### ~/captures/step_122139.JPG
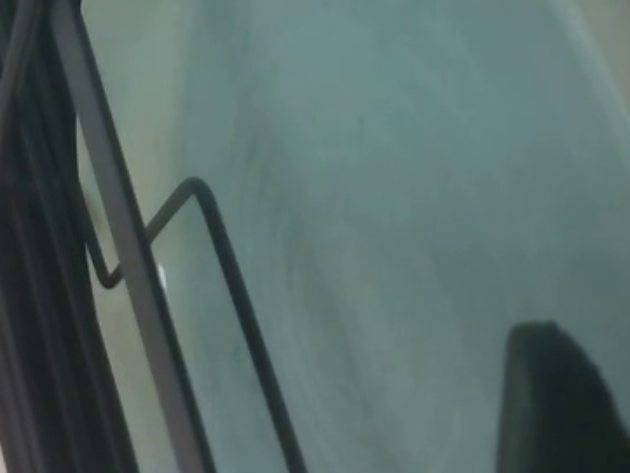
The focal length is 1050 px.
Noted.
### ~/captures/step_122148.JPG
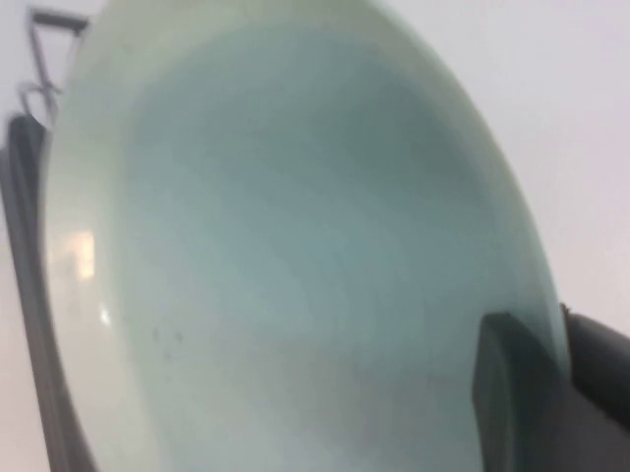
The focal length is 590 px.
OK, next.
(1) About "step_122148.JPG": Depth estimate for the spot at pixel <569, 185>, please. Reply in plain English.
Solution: Maybe 516 millimeters.
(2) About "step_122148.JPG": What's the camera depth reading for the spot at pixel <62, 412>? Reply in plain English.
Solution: I'd estimate 355 millimeters.
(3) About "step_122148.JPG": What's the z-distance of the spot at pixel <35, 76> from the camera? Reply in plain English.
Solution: Looks like 479 millimeters.
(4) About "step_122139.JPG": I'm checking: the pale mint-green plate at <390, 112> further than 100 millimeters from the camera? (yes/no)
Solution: Yes
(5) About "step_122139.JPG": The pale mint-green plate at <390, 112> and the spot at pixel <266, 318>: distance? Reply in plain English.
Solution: Best guess: 58 millimeters.
